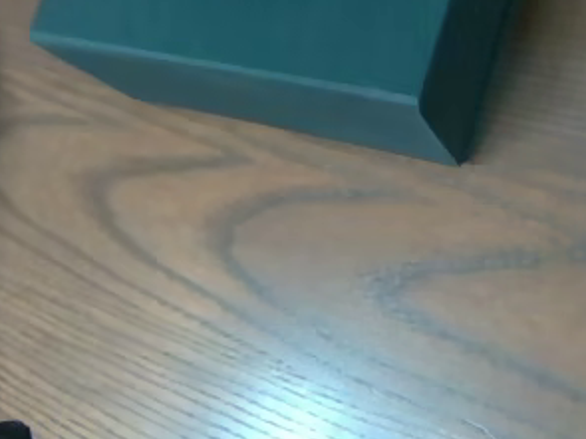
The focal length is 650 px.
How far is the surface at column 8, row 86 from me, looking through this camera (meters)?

0.442 m

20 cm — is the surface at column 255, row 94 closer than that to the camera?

no

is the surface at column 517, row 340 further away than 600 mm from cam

no

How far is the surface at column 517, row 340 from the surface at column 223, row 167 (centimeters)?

17.8 cm

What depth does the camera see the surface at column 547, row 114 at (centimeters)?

28.5 cm

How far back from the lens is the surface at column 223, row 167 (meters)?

0.356 m

